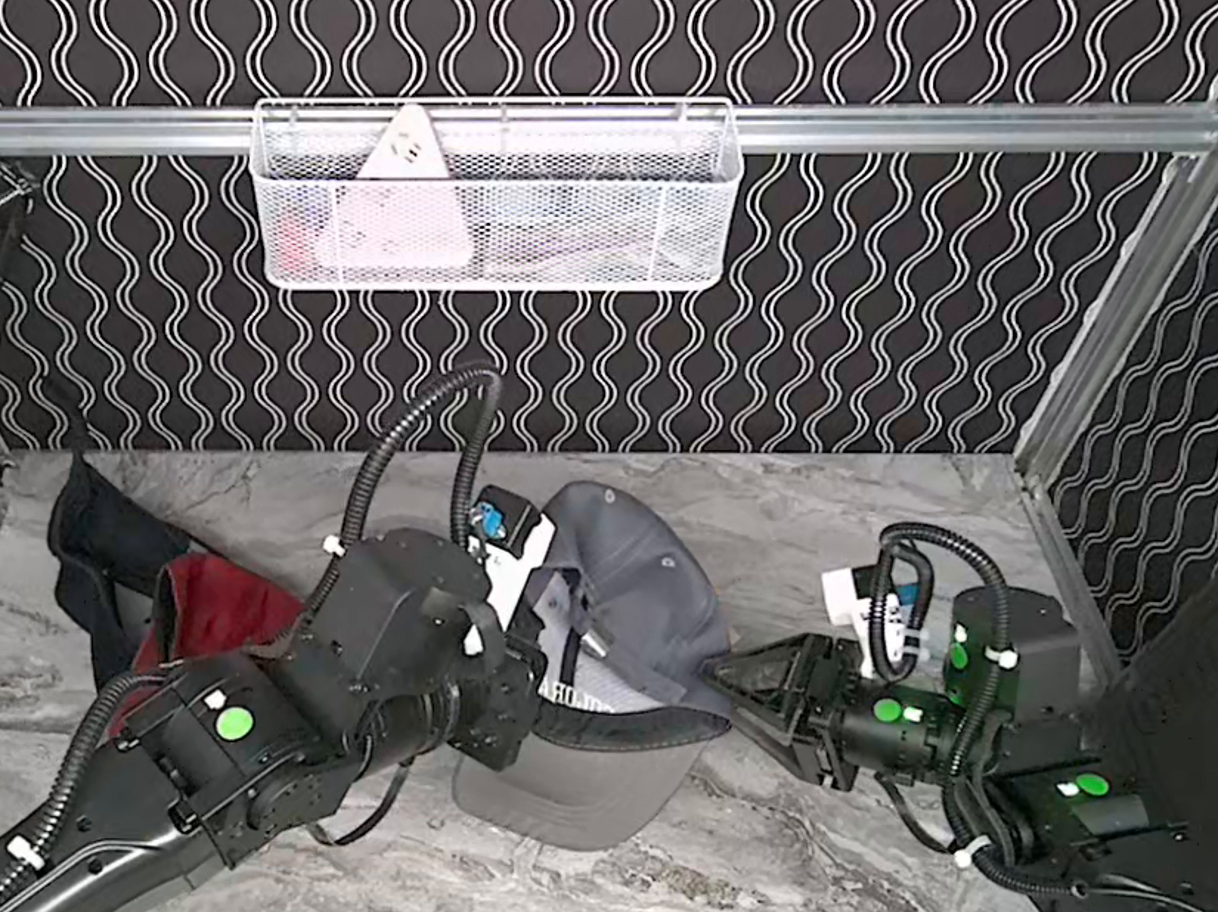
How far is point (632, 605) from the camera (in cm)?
75.4
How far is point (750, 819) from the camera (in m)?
0.96
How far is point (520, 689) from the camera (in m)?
0.59
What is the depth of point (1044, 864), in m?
0.57
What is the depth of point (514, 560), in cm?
59.4
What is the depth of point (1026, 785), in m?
0.59
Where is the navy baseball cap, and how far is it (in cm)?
(109, 546), 107.3 cm
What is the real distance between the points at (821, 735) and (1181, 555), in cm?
57.7
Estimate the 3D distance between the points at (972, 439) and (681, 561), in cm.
69.0
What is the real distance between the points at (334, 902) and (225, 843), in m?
0.47
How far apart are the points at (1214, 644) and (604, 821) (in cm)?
49.6
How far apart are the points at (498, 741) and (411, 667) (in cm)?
12.1
